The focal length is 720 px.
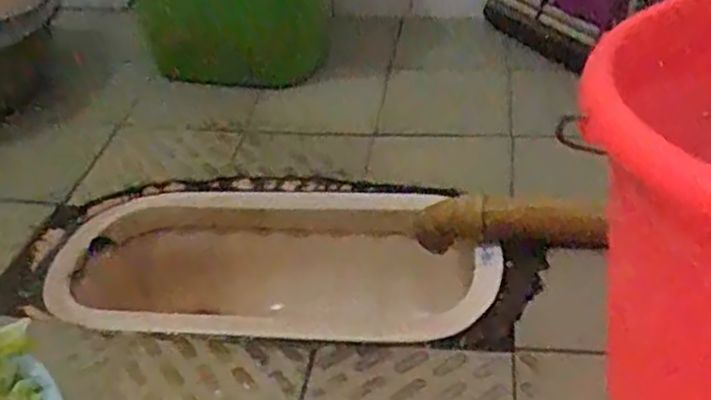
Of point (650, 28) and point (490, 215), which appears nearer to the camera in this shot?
point (650, 28)

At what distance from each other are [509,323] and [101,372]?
1.412 feet

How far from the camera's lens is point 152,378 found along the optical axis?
736 millimetres

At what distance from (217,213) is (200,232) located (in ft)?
0.133

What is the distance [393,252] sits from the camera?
0.961 metres

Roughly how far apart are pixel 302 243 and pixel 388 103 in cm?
33.9

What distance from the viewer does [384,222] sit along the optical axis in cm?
97.9

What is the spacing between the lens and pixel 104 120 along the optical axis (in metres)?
1.088

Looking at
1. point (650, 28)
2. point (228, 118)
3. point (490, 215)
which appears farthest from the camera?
point (228, 118)

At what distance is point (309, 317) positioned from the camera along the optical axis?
987 millimetres

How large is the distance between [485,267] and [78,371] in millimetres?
460

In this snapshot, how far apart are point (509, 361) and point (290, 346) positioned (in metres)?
0.226

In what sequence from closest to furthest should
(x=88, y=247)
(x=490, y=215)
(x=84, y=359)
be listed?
1. (x=84, y=359)
2. (x=490, y=215)
3. (x=88, y=247)

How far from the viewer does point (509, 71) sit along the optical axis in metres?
1.359

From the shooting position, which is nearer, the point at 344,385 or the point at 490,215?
the point at 344,385

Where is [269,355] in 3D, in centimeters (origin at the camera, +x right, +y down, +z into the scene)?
(-8.8, 16.0, 74.3)

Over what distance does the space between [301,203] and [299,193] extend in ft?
0.048

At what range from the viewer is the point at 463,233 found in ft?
2.892

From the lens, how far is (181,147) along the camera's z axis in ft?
3.737

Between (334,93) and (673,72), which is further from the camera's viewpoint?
(334,93)

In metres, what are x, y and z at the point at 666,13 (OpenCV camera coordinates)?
(0.223, -0.134, 0.519)

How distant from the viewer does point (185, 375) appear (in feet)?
2.408

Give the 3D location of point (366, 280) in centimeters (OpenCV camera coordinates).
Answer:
(1.5, 10.9, 97.4)
